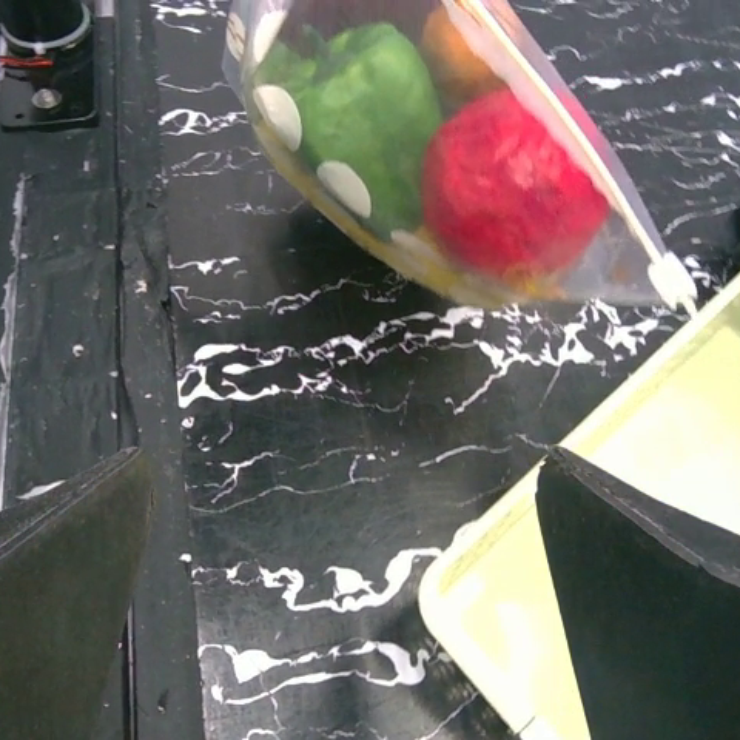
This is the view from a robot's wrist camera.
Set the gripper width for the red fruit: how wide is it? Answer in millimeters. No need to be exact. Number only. 71
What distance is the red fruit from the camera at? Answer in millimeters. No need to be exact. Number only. 248
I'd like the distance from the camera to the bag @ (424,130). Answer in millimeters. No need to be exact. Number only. 256
